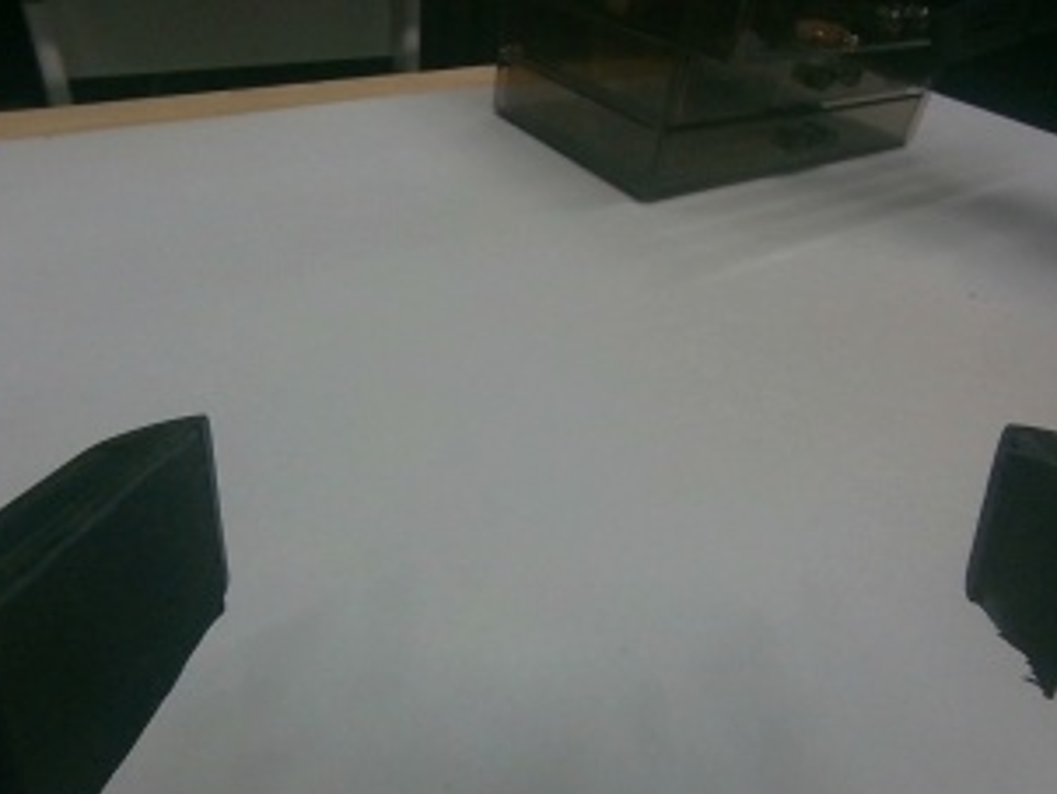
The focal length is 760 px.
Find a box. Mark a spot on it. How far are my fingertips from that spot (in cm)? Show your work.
Where the fingertips would meet: at (589, 470), depth ~ 11.4 cm
Box: at (712, 106), depth ~ 35.7 cm
Ahead = object depth - fingertip depth = 35.7 - 11.4 = 24.3 cm
Right of the fingertips ~ 7.9 cm
Down from the fingertips ~ -15.6 cm
Distance = sqrt(ahead**2 + right**2 + down**2) = sqrt(24.3**2 + 7.9**2 + (-15.6)**2) = 29.9 cm
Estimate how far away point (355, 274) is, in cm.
28.9
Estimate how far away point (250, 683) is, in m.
0.159
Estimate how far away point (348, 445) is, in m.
0.217
